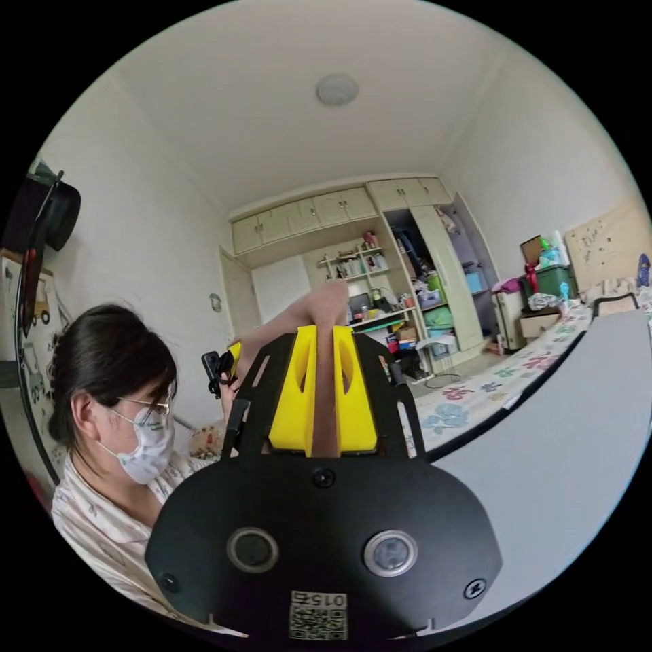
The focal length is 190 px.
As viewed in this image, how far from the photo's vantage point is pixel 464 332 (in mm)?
2901

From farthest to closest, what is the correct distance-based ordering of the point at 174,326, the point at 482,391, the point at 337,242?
the point at 337,242 > the point at 174,326 > the point at 482,391

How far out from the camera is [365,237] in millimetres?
3691

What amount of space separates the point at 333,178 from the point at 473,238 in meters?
2.950

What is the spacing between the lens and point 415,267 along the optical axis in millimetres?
3163

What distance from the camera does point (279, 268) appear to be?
154.74 inches

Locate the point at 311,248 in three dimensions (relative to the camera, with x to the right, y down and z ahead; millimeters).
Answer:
(-304, -1737, 3819)

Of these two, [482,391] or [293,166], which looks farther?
[293,166]

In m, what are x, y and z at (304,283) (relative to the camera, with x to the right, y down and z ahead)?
(-0.441, -0.997, 3.898)

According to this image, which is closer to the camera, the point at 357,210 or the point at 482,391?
the point at 482,391

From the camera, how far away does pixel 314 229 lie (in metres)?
3.204

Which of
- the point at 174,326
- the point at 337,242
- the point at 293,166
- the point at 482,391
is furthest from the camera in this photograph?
the point at 337,242

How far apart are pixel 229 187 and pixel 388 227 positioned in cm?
291.3

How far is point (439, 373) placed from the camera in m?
2.857

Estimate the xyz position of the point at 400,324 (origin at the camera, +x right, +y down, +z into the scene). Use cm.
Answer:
(137.7, -12.2, 338.4)

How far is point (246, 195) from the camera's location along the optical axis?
2833 mm

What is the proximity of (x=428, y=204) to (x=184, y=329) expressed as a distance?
445.6 centimetres

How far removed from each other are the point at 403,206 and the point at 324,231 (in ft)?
5.274

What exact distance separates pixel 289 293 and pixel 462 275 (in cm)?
342.4

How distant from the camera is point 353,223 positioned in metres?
3.282

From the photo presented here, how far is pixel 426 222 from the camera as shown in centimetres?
299.4

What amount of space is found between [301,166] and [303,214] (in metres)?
0.917
